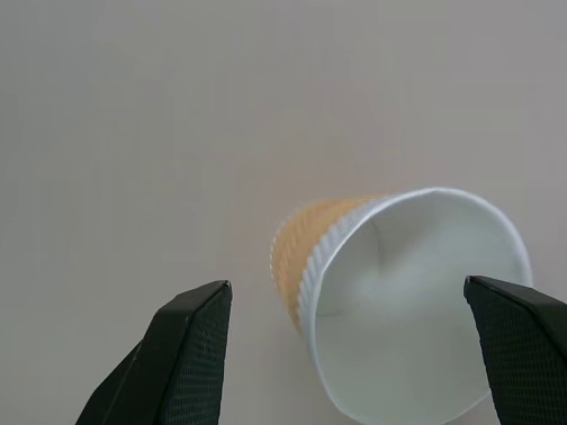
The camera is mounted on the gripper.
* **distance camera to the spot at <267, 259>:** 0.21 metres
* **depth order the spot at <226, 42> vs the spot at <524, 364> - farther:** the spot at <226, 42>
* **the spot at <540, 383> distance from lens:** 0.07 metres
